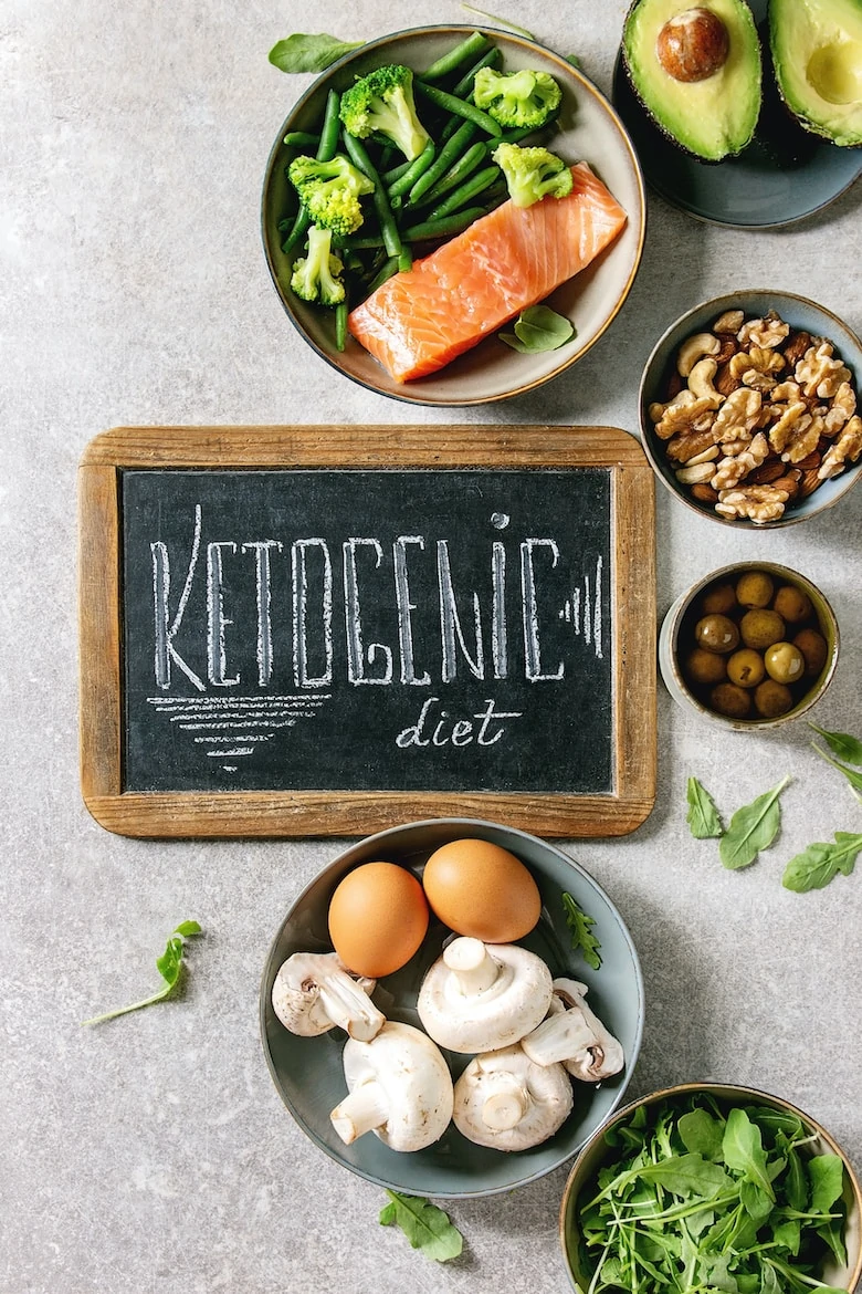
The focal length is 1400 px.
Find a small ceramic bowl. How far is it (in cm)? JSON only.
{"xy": [397, 1002], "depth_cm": 71.7}
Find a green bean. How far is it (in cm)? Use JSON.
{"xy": [376, 196], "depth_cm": 69.8}
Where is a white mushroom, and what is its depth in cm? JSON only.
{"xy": [483, 995], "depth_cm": 67.3}
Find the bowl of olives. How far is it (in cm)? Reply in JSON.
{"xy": [749, 646], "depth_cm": 71.0}
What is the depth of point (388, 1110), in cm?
67.6
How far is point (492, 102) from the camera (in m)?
0.693
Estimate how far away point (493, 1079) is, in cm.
68.1
